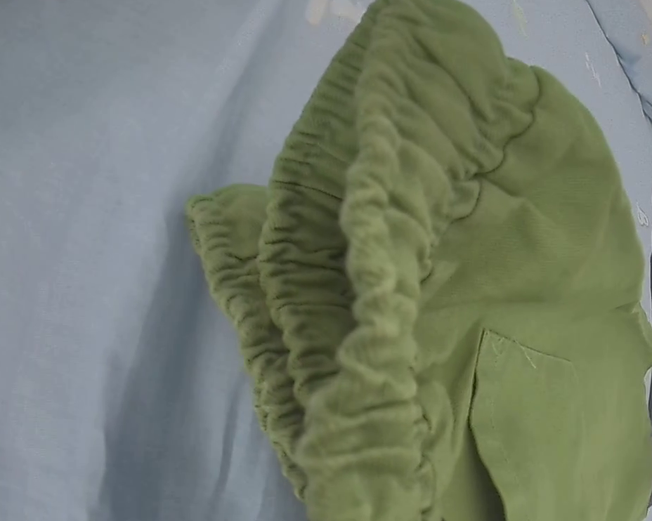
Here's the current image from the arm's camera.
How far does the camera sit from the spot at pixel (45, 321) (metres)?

It's about 0.075 metres away.

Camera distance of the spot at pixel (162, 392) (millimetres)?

Its depth is about 87 millimetres.

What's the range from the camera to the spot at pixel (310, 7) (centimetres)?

Estimated at 12.9 centimetres.

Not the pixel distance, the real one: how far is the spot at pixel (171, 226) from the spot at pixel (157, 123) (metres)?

Roughly 0.029 metres.

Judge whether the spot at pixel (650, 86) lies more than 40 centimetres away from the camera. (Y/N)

Y.

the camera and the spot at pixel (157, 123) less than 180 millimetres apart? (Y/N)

Y.

